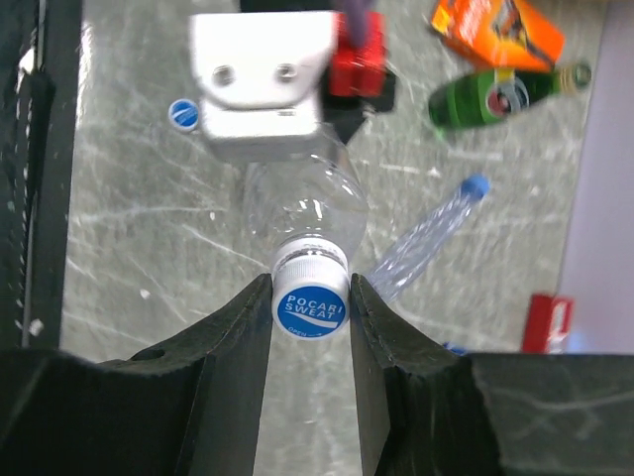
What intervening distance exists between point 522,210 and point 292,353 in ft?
1.34

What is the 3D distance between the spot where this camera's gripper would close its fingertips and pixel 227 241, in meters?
0.30

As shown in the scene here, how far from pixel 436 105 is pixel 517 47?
0.15 m

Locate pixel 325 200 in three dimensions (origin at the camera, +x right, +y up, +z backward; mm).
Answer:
(0, 16, -175)

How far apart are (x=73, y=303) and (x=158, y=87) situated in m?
0.23

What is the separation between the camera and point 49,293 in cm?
37.3

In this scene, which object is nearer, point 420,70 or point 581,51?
point 420,70

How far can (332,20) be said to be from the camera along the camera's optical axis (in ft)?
0.42

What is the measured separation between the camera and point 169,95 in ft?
1.28

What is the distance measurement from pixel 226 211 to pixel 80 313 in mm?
176

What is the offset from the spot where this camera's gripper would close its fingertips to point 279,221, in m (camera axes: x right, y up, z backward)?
(-0.014, 0.025, -0.024)

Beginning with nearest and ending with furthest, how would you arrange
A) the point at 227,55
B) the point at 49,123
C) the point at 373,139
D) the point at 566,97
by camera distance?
1. the point at 227,55
2. the point at 49,123
3. the point at 373,139
4. the point at 566,97

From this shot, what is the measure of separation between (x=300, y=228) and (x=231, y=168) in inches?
10.97

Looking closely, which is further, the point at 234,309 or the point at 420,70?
the point at 420,70

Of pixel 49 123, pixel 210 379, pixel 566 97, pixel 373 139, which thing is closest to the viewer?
pixel 210 379

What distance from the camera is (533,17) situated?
0.53 meters

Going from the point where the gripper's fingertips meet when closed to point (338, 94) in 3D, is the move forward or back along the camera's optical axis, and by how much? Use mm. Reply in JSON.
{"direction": "back", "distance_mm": 24}

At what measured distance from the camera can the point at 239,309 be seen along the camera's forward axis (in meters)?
0.10

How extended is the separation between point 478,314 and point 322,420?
28.0 cm

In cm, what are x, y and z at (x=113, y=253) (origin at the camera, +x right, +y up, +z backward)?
(-21.2, -1.8, -38.9)

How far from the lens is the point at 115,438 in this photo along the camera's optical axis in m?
0.05

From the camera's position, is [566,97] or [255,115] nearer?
[255,115]

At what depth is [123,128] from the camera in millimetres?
379

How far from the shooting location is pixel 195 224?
416 mm

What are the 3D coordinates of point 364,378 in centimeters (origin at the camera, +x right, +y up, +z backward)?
(0.9, -3.4, -9.3)

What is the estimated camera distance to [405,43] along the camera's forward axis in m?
0.48

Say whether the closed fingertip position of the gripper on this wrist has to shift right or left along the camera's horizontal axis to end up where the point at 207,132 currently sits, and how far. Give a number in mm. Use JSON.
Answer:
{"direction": "left", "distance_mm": 33}
